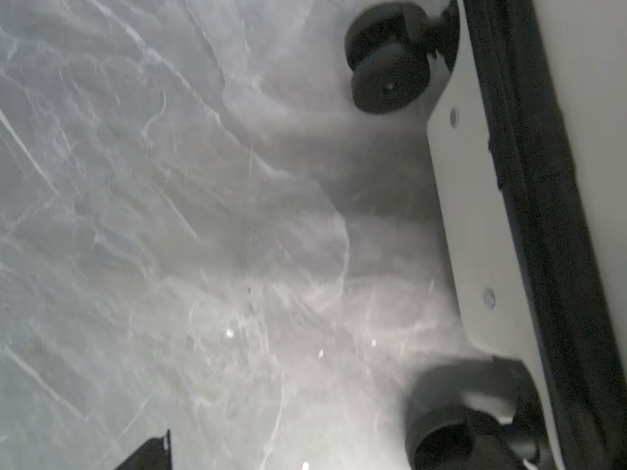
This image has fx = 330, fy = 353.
[request] Compute the depth of the wheel at (392, 74) in camera coordinates.
[reply] Approx. 234 mm.
[request] teleop here, will the wheel at (392, 74) fit between the pads at 20 mm open?
[reply] No.
[request] How far is the wheel at (392, 74) located from the caster at (392, 39)?
[reply] Approx. 20 mm.
